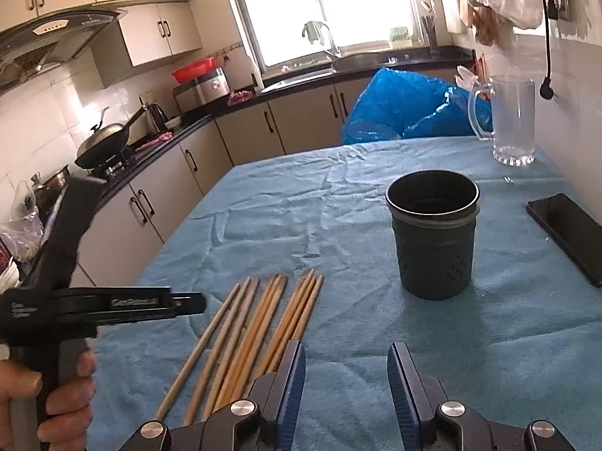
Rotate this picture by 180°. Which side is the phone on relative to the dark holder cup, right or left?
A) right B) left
B
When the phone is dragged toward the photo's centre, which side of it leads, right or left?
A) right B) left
B
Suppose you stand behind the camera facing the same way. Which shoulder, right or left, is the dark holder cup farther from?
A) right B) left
B
